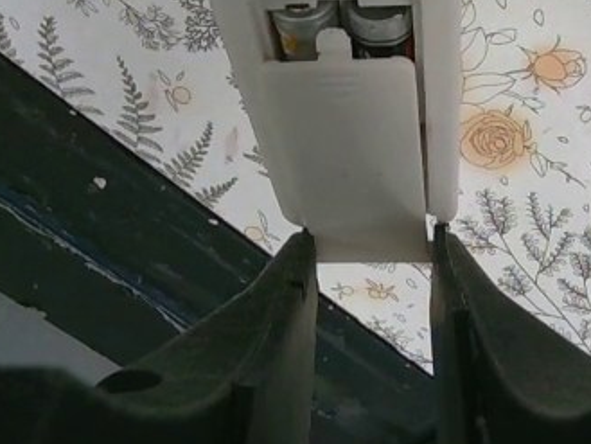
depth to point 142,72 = 282 mm
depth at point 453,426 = 99 mm
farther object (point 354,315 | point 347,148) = point 354,315
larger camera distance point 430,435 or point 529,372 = point 430,435
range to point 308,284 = 117 mm
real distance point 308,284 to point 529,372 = 47 mm
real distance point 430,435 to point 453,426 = 315 mm
